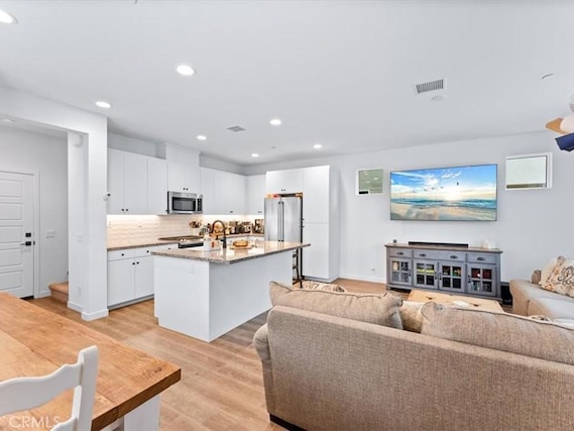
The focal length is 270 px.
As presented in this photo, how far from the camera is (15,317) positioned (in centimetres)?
134

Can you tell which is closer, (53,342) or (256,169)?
(53,342)

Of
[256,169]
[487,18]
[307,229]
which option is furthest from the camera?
[256,169]

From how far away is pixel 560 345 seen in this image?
3.56ft

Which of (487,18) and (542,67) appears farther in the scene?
(542,67)

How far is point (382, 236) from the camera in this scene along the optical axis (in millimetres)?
5314

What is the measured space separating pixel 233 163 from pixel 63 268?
4.01m

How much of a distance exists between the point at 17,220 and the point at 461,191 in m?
7.23

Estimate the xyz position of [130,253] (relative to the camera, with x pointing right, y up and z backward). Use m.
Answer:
(-2.34, -0.57, -4.02)

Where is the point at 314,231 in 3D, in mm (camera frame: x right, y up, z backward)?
(558, -326, -5444)

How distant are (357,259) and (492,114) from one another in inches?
130

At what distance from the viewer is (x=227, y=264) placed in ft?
10.0

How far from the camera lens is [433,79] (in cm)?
257

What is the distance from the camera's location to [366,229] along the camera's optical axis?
18.0 ft

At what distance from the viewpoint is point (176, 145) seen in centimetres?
506

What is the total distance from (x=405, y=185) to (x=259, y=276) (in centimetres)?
321

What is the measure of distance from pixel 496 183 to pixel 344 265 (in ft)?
10.0

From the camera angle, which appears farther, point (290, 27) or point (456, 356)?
point (290, 27)

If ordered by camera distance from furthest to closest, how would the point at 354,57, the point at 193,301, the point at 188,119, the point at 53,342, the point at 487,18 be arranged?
the point at 188,119, the point at 193,301, the point at 354,57, the point at 487,18, the point at 53,342

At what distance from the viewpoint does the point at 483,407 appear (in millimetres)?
1124

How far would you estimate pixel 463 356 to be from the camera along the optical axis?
1.15 meters

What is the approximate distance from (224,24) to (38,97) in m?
2.59

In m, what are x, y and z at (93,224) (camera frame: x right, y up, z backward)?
(-2.53, -0.12, -3.51)
